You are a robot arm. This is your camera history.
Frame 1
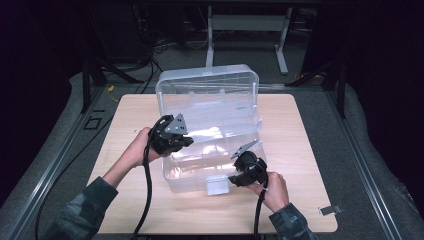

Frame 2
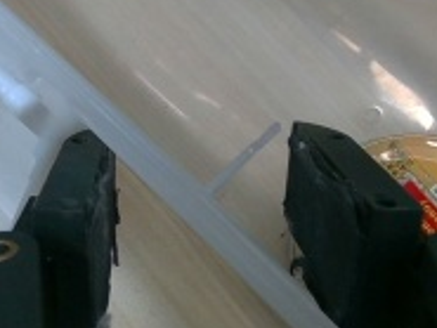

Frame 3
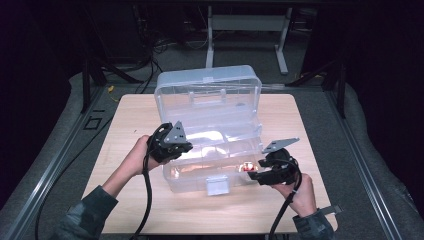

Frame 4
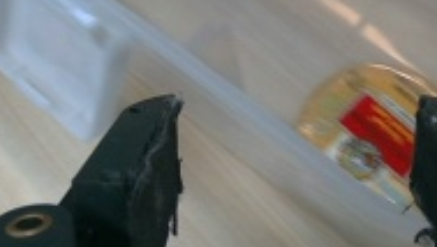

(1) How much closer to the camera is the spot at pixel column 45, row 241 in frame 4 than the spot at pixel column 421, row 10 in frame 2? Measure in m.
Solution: 0.125 meters
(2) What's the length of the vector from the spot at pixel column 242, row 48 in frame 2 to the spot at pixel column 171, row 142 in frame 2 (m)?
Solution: 0.043 meters
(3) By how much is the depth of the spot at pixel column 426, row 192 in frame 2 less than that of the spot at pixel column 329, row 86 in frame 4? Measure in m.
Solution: 0.072 meters
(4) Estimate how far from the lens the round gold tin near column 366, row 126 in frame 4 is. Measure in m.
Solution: 0.204 meters
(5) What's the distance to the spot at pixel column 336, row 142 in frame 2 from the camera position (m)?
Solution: 0.100 meters
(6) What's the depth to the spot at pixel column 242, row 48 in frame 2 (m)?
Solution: 0.186 meters
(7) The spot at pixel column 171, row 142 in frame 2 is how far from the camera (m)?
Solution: 0.178 meters
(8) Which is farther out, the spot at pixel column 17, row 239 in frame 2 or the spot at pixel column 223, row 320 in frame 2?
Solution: The spot at pixel column 223, row 320 in frame 2
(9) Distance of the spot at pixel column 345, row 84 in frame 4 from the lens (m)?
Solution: 0.212 meters
